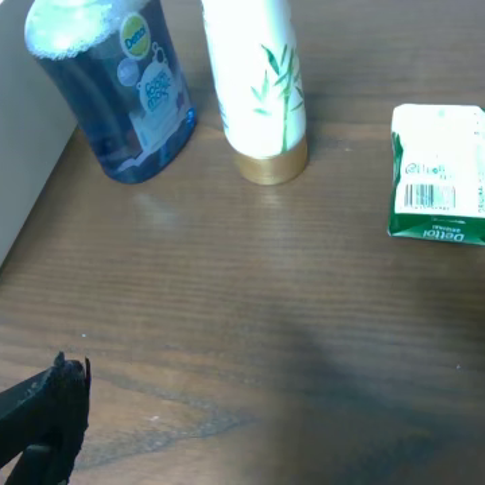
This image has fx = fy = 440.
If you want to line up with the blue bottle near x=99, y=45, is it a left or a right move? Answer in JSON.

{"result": "left"}

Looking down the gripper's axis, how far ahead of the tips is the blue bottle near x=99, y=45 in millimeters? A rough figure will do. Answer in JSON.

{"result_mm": 163}

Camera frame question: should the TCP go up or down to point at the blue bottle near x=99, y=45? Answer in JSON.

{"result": "up"}

